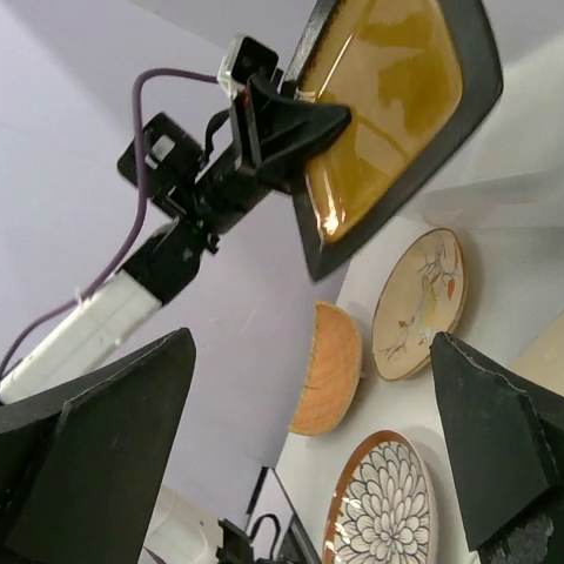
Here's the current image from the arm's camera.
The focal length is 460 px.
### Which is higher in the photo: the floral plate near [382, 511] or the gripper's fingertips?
The gripper's fingertips

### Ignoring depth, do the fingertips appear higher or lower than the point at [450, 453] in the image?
Higher

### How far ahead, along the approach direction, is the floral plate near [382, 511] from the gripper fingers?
4.8 cm

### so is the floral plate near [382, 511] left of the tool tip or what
No

